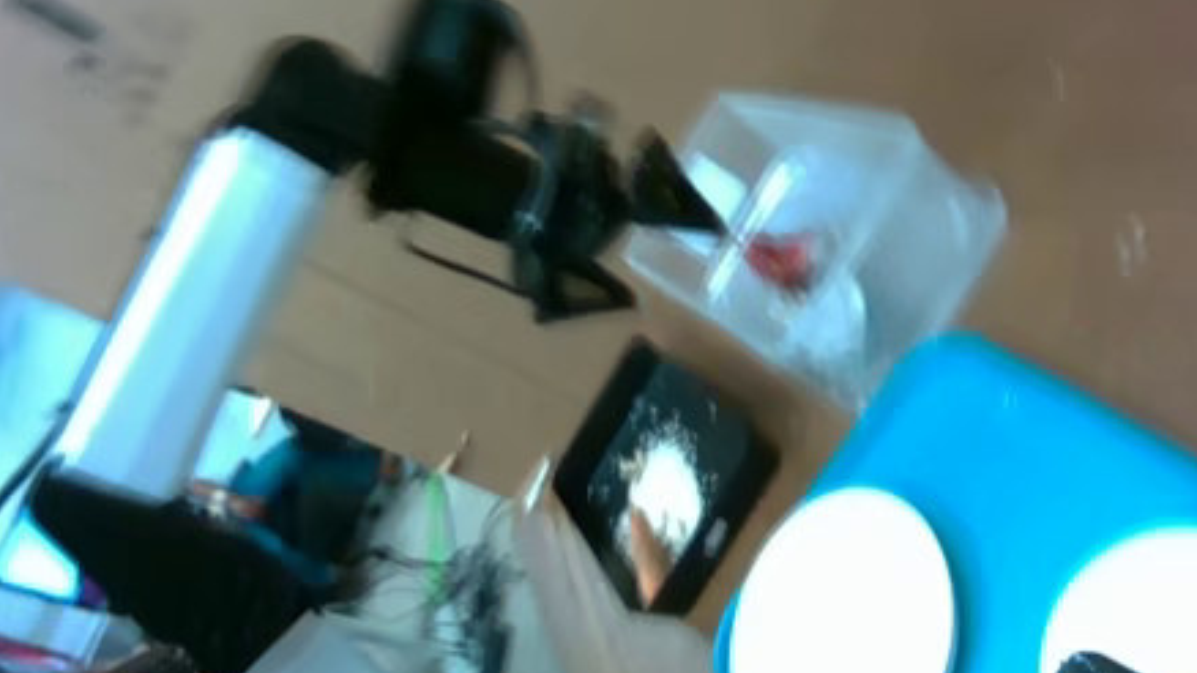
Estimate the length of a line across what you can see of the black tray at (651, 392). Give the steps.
Actual size ≈ 19.3 cm
Opposite edges: (603, 567), (713, 390)
Apparent size = sqrt((713 - 603)^2 + (567 - 390)^2) = 208 px
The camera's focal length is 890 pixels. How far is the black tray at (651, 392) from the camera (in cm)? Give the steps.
Depth = focal length * actual size / apparent size = 890 * 19.3 / 208 = 82.6 cm
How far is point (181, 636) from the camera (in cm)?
40.5
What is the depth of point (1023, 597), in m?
0.492
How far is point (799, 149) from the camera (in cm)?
78.1
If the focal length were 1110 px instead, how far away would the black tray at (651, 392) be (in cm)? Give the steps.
Depth = focal length * actual size / apparent size = 1110 * 19.3 / 208 = 103.0 cm
